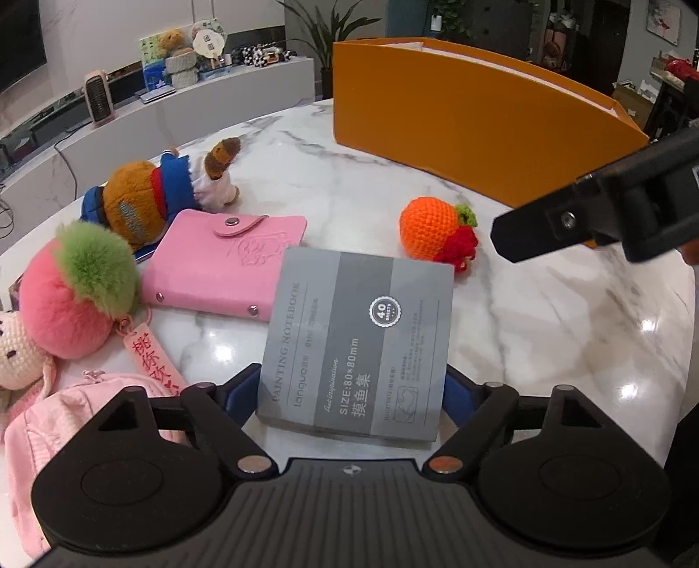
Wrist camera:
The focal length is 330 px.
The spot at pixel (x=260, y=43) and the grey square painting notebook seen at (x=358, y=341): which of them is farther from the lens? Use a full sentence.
Between the grey square painting notebook seen at (x=358, y=341) and the spot at pixel (x=260, y=43), the one that lies farther from the camera is the spot at pixel (x=260, y=43).
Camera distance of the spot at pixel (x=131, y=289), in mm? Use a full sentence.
In this image, the depth of the spot at pixel (x=131, y=289) is roughly 166 mm.
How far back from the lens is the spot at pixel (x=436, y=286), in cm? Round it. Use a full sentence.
The camera is separated from the spot at pixel (x=436, y=286) by 14 cm.
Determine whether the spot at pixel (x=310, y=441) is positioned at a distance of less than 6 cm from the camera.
No.
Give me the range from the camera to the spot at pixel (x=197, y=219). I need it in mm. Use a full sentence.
The spot at pixel (x=197, y=219) lies at roughly 209 mm from the camera.
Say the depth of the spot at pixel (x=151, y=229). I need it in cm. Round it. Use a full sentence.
The camera is separated from the spot at pixel (x=151, y=229) by 21 cm.
